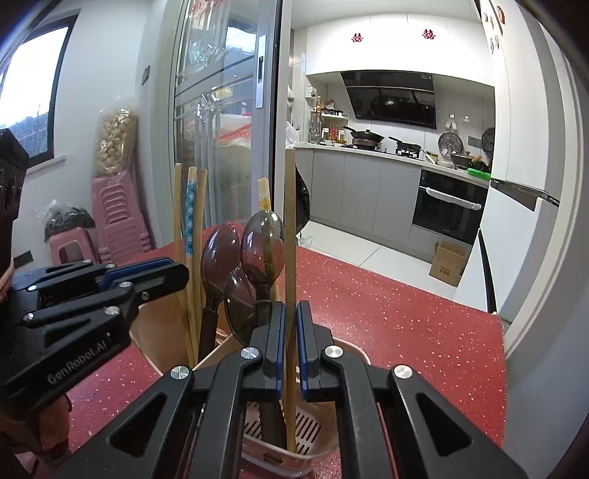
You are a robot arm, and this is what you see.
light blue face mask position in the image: No light blue face mask in view.
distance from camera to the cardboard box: 132.9 cm.
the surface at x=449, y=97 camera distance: 132.9 cm.
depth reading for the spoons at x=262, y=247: 13.5 cm.
